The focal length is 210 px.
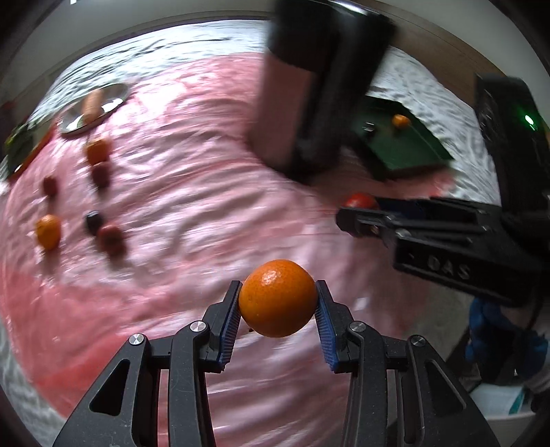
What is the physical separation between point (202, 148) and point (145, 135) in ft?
0.314

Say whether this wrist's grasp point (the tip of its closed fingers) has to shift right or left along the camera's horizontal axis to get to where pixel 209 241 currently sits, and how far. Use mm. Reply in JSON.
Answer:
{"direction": "left", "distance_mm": 60}

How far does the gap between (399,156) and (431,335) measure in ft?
1.030

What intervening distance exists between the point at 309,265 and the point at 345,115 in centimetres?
12.8

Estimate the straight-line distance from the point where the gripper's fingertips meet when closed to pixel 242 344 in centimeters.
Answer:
5.6

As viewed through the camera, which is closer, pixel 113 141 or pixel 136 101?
pixel 113 141

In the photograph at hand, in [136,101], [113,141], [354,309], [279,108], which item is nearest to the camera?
[354,309]

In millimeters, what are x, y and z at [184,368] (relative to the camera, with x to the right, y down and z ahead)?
(-30, 44, 53)

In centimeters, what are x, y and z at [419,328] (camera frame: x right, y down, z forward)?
(15.3, 10.3, 17.0)

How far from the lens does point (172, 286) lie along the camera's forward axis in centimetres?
15.7

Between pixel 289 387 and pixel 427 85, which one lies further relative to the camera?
pixel 427 85

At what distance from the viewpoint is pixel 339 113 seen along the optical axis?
0.131m

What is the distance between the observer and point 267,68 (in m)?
0.171

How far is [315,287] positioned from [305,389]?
3.83 inches

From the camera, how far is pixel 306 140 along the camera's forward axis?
19.9 centimetres

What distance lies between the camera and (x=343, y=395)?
12.9 cm

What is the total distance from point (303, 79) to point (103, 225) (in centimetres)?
25.3

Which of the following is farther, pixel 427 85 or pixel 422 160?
pixel 427 85

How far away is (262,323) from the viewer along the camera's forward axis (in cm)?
9.0

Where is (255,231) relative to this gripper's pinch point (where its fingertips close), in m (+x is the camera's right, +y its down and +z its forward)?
(-0.019, -0.035, 0.067)

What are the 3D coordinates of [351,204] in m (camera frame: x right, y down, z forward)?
(0.057, -0.021, 0.153)

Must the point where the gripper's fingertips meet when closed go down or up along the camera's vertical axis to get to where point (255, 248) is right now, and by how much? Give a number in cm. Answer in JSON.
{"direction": "up", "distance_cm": 2.0}

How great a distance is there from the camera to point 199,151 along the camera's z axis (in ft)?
0.786

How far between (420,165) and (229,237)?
12.84 inches

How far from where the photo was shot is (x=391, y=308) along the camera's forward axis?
6.83 inches

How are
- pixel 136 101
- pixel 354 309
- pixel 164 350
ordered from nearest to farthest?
pixel 164 350
pixel 354 309
pixel 136 101

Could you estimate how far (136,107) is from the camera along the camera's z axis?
10.35 inches
